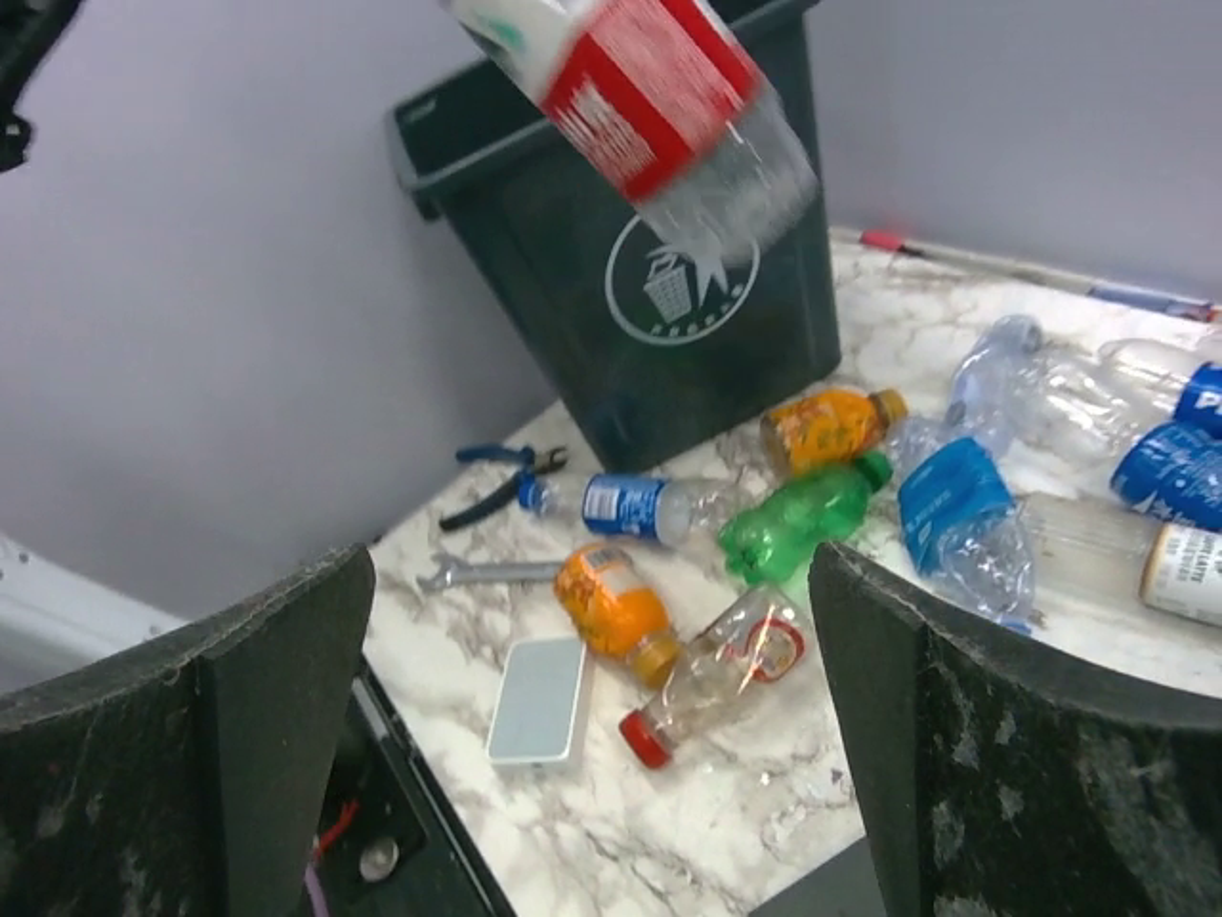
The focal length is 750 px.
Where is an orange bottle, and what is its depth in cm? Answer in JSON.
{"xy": [621, 619], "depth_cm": 55.2}
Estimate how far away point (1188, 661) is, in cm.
44.5
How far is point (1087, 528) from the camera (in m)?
0.47
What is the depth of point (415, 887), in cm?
52.0
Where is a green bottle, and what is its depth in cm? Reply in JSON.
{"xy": [770, 539], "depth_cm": 54.4}
